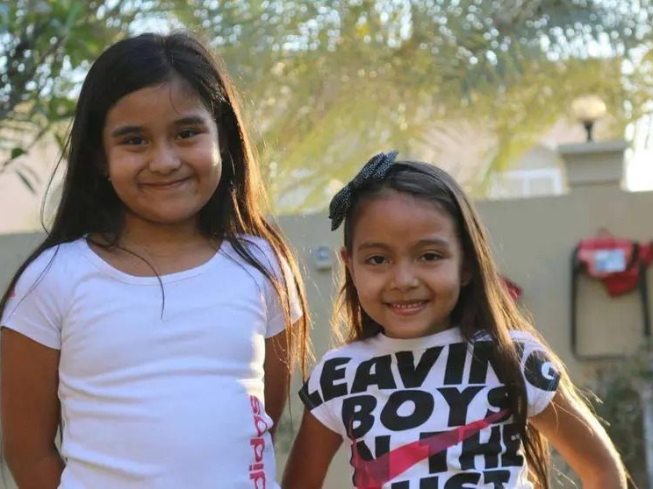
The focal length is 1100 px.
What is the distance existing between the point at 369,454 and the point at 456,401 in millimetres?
197

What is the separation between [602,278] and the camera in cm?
667

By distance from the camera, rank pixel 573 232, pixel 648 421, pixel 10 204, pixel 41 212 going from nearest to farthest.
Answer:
pixel 41 212, pixel 648 421, pixel 573 232, pixel 10 204

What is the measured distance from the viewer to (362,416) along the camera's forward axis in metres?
2.17

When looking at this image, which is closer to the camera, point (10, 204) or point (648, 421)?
point (648, 421)

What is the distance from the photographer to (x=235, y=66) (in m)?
9.85

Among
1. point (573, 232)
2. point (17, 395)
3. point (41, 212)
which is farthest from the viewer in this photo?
point (573, 232)

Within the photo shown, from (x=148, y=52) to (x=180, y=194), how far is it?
30 centimetres

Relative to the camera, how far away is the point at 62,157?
2.55 m

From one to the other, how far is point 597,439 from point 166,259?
37.2 inches

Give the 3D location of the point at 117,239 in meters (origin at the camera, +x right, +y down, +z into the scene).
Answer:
(-0.42, -0.01, 2.20)

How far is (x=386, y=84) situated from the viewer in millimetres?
11138

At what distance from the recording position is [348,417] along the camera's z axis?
219cm

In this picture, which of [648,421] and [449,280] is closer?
[449,280]

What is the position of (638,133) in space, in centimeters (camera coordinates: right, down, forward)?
(318, -113, 1121)

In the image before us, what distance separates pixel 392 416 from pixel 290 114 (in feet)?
30.8

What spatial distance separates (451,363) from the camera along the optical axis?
7.15 feet

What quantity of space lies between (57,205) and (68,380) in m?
0.52

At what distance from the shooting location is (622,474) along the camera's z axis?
225 centimetres

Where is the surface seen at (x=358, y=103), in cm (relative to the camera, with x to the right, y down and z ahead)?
(33, -145, 1131)

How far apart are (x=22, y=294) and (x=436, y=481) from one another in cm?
86

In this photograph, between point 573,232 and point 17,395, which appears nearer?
point 17,395

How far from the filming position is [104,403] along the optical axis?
204 centimetres
